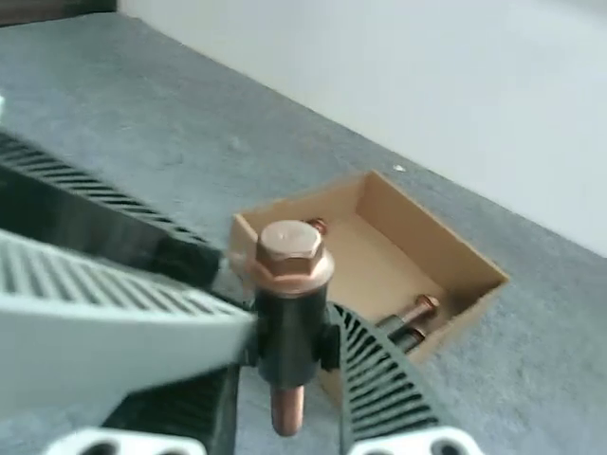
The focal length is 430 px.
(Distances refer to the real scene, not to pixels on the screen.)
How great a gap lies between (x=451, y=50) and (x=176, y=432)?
44.8cm

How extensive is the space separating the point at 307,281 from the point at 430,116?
42.2cm

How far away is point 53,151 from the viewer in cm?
40.9

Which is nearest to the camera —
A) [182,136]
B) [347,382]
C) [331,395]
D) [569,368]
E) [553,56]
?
[347,382]

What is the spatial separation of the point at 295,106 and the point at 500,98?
0.858 feet

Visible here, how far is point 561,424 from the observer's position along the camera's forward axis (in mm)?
293

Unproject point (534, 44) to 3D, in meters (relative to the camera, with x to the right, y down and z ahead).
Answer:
(0.199, -0.167, 0.389)

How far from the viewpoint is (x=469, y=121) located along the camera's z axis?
0.46m

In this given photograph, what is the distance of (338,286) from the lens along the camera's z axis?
0.34m

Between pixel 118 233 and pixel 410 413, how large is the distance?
0.08m

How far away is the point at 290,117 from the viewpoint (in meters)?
0.55

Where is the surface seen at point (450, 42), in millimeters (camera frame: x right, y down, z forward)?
(137, -186, 431)

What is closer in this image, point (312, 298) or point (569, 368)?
point (312, 298)

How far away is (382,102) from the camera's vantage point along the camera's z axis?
50.7 cm

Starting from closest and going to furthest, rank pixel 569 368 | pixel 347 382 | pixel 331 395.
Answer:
pixel 347 382 → pixel 331 395 → pixel 569 368

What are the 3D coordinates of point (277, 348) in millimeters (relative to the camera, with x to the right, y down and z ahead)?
(-10, 32, 113)

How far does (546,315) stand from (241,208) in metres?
0.28

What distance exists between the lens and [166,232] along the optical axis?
0.359ft

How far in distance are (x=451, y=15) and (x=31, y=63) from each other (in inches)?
19.64

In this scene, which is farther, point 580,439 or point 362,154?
point 362,154

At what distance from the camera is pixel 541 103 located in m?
0.41

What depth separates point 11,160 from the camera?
9.8 cm

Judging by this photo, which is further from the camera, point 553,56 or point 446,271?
point 553,56
